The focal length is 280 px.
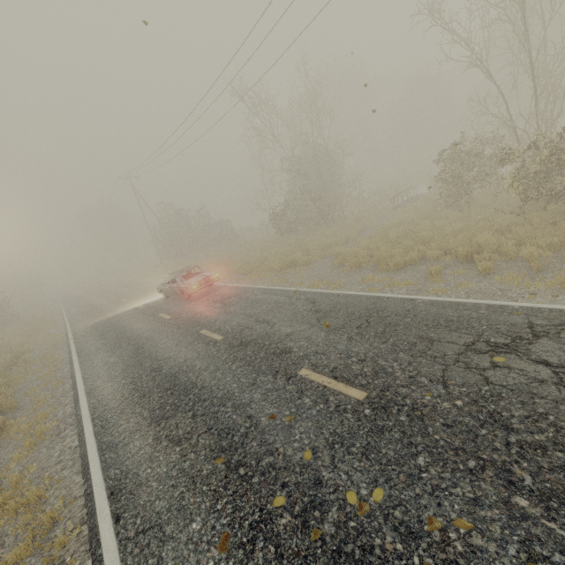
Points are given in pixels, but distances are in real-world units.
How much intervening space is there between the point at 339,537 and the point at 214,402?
11.0 feet

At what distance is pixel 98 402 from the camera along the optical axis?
24.1 feet

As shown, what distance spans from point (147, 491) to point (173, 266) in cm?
2889

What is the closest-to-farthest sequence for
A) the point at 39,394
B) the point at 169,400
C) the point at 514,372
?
the point at 514,372, the point at 169,400, the point at 39,394

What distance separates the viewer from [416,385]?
430 cm

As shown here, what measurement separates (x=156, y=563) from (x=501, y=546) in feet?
11.6

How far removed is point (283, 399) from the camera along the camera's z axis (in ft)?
16.3

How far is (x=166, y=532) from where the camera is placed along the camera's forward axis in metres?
3.51

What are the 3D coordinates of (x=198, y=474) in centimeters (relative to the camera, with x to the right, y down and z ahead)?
(-123, 281, 413)

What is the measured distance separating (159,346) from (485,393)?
8.90m

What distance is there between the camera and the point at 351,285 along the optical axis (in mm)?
9734

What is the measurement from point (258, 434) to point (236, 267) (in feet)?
46.5

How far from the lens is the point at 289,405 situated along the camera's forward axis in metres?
4.79

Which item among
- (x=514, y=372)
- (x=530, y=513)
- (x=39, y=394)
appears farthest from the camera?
(x=39, y=394)

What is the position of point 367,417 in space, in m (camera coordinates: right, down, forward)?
(1.22, 1.92, 4.04)

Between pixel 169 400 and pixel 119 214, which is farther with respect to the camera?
pixel 119 214

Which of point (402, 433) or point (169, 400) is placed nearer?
point (402, 433)

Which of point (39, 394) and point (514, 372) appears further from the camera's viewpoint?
point (39, 394)

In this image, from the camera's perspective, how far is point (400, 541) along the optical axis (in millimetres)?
2631

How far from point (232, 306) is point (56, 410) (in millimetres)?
6036

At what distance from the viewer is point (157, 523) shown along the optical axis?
367 cm
